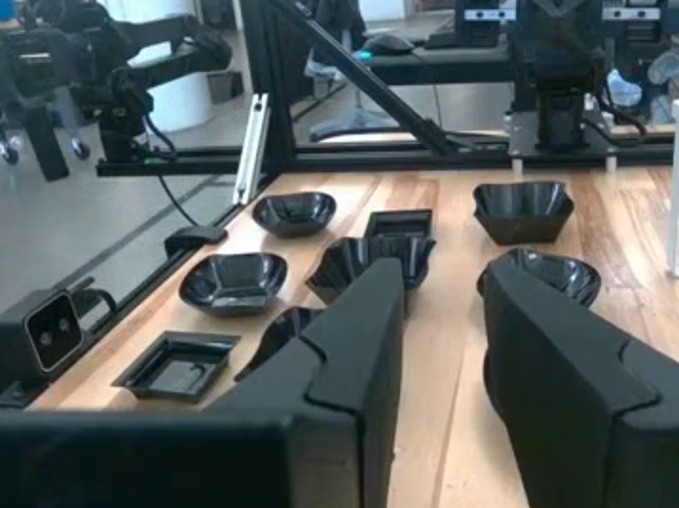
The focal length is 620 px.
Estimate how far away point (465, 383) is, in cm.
38.0
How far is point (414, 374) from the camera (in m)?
0.395
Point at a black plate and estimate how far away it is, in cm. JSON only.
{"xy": [294, 215], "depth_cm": 63.8}
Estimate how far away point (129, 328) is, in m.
0.476
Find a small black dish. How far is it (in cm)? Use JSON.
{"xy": [230, 287], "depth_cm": 51.2}
